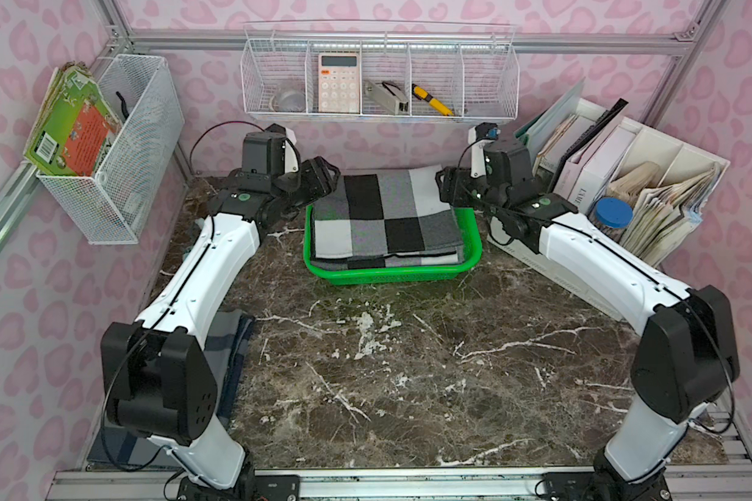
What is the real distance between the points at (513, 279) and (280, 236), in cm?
55.5
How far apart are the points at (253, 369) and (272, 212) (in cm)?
41.5
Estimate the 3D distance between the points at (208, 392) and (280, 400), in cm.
40.4
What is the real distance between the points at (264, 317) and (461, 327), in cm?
41.6
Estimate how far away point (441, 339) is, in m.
0.932
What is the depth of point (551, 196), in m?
0.660
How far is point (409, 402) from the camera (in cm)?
85.4
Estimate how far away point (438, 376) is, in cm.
88.3
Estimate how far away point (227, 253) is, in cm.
54.5
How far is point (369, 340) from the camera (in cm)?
93.3
